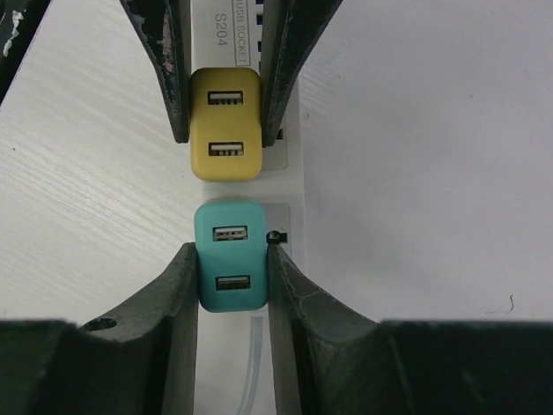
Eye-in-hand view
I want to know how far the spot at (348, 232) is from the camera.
Roughly 8.6 inches.
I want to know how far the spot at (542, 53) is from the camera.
Roughly 8.8 inches.
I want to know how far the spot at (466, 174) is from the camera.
Roughly 8.8 inches.
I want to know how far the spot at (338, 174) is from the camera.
Roughly 8.5 inches.
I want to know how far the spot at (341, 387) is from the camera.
Roughly 2.0 inches.
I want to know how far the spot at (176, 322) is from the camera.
Roughly 3.0 inches.
